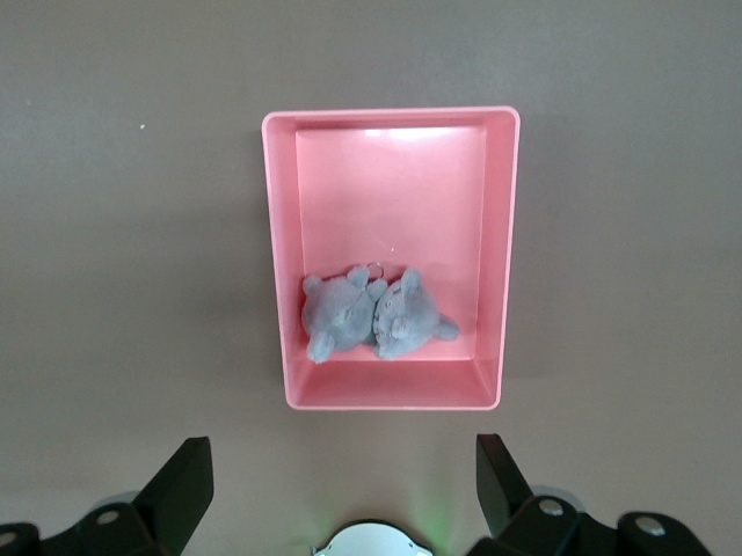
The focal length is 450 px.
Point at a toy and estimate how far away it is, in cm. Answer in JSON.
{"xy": [373, 316], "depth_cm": 53.4}
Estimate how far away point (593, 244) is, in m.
0.540
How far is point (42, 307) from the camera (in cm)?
59.5
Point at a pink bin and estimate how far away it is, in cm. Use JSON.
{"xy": [390, 185], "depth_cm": 52.9}
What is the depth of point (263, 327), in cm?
59.2
